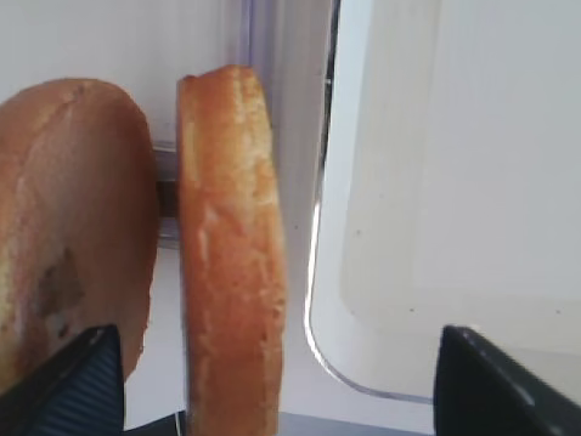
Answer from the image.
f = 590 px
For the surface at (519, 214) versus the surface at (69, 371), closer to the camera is the surface at (69, 371).
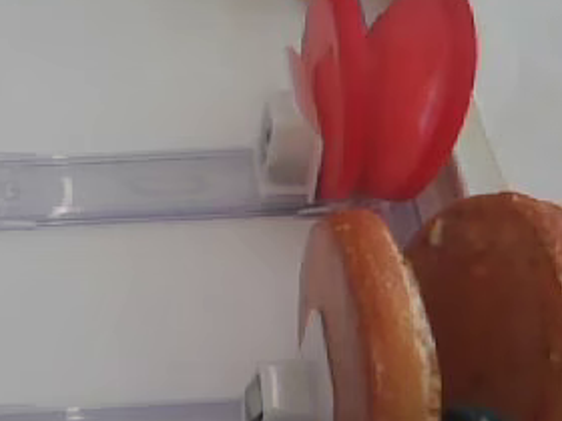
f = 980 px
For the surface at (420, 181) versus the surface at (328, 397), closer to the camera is the surface at (328, 397).
